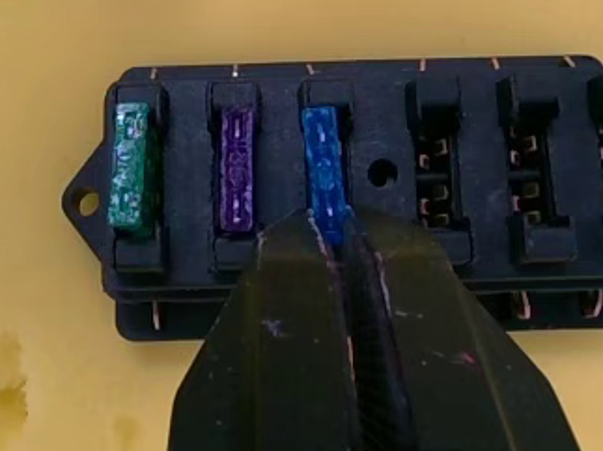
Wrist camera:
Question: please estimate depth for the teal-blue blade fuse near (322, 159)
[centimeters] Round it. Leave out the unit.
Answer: 12

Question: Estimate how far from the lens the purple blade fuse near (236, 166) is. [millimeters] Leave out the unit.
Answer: 132

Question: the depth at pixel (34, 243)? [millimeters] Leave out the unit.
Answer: 149

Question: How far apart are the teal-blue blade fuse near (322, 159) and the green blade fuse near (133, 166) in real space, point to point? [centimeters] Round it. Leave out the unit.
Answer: 3

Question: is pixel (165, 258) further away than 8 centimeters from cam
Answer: yes

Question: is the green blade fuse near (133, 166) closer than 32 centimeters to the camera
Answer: yes

